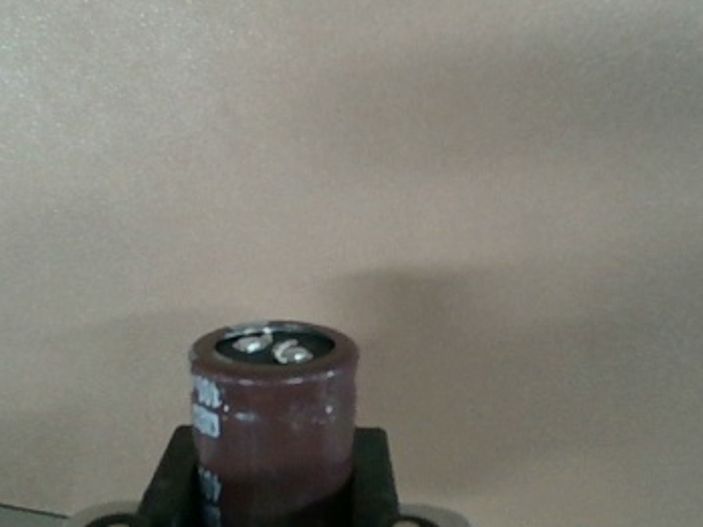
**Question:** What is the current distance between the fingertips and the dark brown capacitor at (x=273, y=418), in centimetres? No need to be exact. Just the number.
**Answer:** 5

